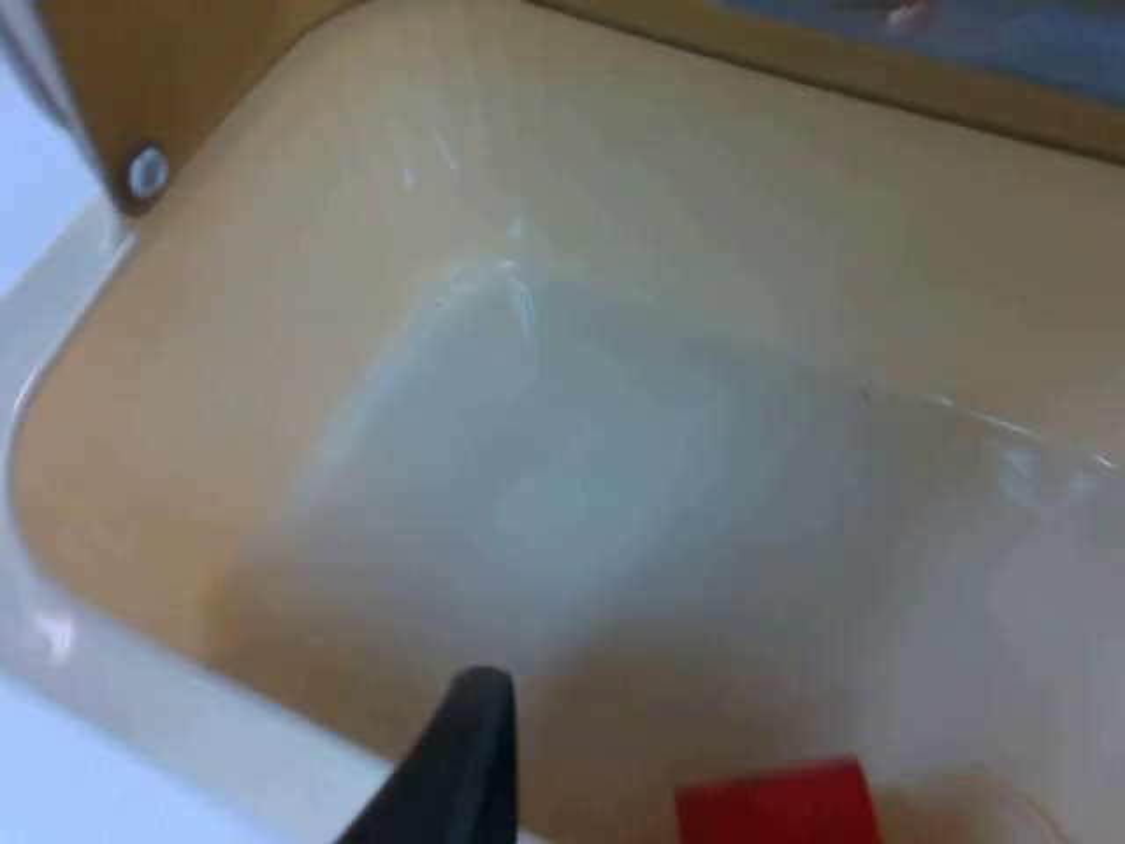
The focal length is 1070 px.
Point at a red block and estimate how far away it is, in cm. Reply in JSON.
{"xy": [777, 806], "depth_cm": 31.6}
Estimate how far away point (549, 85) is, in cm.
36.2
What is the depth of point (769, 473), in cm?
39.4
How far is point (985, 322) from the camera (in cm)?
36.6
